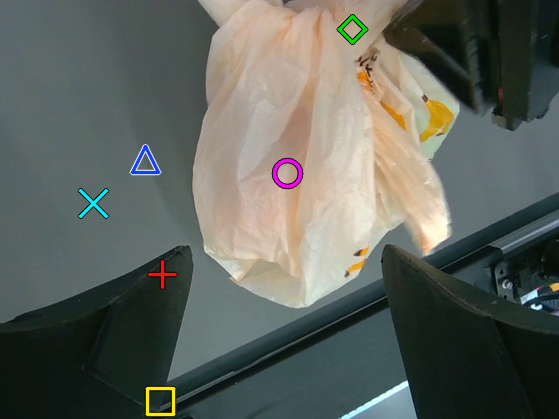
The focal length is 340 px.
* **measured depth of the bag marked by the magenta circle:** 209 mm.
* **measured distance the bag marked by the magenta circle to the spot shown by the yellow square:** 135 mm.
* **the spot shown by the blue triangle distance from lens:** 299 mm.
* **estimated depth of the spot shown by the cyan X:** 296 mm.
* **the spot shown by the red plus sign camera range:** 114 mm.
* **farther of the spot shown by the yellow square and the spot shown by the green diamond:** The spot shown by the green diamond.
